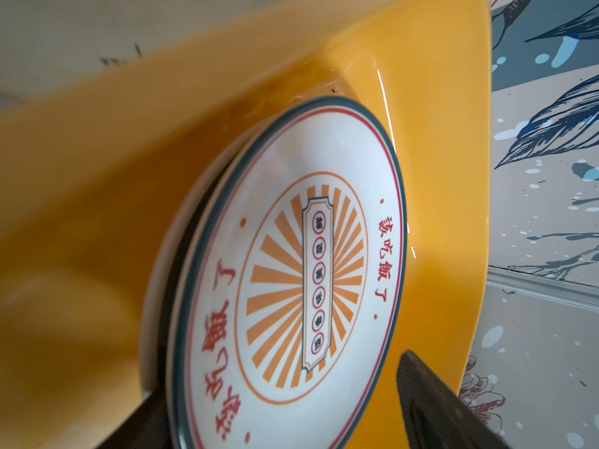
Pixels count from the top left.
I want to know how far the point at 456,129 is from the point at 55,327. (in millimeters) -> My estimate is 230 millimeters.
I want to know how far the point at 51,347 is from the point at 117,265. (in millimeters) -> My estimate is 27 millimeters.
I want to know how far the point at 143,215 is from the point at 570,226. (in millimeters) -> My estimate is 622 millimeters.
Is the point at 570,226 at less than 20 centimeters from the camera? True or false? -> false
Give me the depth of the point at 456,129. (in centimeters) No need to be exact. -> Estimated at 18 centimeters.
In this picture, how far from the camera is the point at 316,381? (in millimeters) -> Roughly 145 millimeters from the viewpoint.
